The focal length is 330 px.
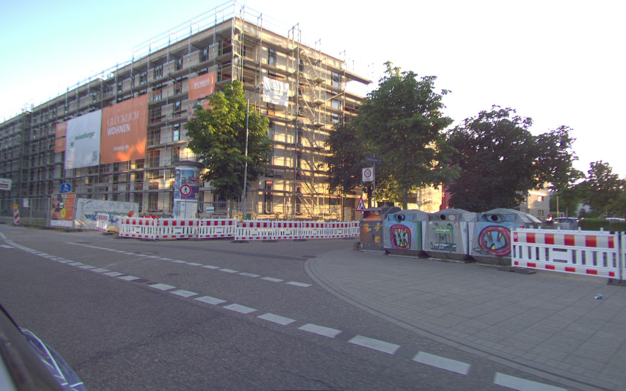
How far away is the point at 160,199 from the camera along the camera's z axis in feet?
101

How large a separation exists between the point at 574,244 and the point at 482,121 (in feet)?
46.7

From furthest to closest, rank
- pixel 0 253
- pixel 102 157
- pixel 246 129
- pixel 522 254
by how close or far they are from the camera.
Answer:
pixel 102 157 > pixel 246 129 > pixel 0 253 > pixel 522 254

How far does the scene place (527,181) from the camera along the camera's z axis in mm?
17074

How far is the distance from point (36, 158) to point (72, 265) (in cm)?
5290

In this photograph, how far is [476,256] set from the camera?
30.9ft

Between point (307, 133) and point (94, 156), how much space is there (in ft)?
79.6

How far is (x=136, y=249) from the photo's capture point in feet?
40.6

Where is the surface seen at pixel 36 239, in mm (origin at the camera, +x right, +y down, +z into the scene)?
(-13378, 2164, 16031)

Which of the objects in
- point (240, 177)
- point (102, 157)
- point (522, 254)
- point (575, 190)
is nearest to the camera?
point (522, 254)

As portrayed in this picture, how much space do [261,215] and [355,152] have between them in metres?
9.33

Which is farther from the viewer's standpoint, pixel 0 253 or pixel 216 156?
pixel 216 156

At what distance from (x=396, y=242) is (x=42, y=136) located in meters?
57.4

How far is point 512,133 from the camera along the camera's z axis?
17.4 metres

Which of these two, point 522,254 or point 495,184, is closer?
point 522,254

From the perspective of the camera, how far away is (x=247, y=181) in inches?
811

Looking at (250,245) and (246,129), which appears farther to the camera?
(246,129)

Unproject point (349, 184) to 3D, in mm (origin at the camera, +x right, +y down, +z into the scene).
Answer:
(3304, -758, 26296)

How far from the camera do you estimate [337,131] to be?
27805 mm

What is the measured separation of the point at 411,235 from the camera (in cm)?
1088

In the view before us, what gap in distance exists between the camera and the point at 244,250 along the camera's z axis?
13.1 metres

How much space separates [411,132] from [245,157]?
962cm

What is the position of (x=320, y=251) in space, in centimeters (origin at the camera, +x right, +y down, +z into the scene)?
(52, 237, 1388)
